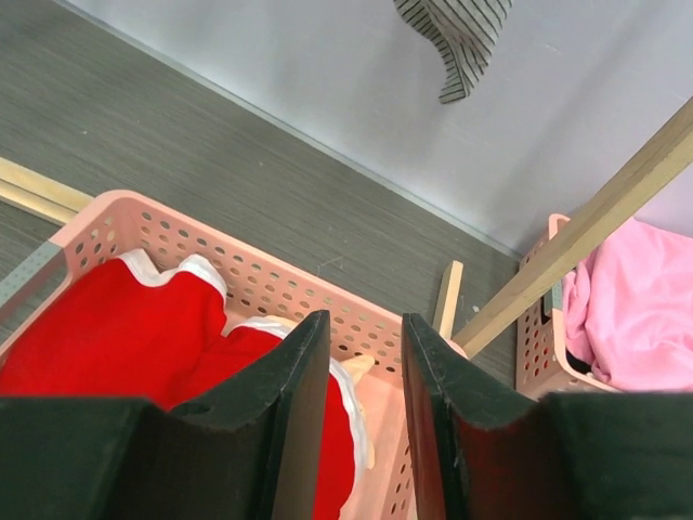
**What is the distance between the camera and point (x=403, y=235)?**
53.6 centimeters

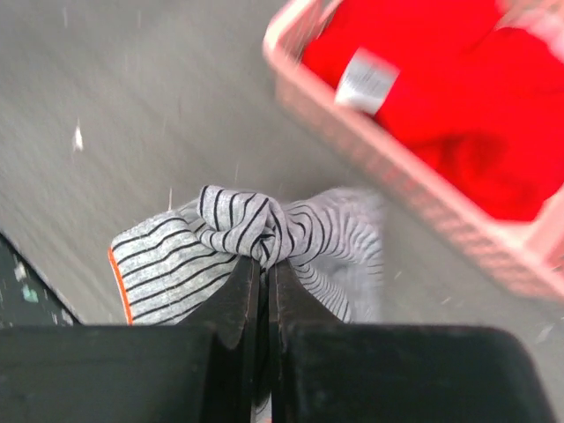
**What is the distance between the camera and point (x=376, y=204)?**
33.2 centimeters

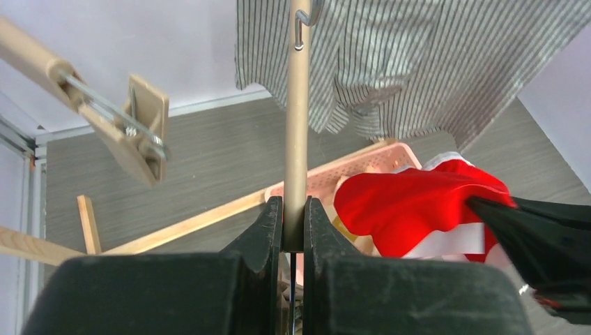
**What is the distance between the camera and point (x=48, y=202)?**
56.0 centimeters

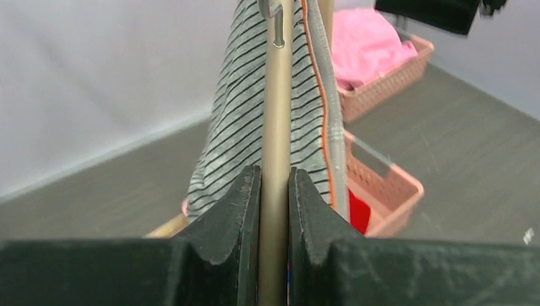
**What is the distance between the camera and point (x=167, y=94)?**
78.0 centimeters

